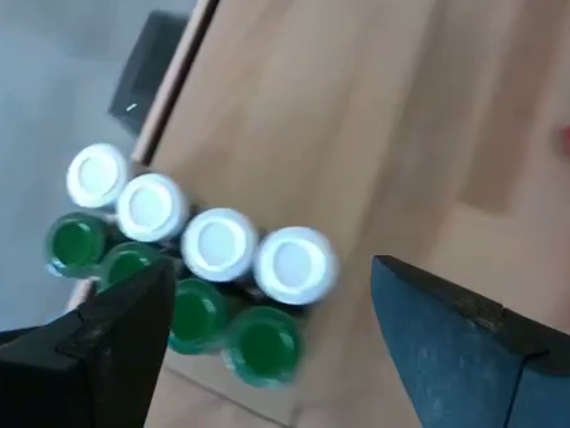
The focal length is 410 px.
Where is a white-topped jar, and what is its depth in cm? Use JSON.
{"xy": [154, 206], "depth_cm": 26.0}
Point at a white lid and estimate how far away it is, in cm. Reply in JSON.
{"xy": [297, 260], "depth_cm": 23.4}
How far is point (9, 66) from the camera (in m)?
1.52
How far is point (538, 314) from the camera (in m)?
0.33
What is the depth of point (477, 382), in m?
0.07
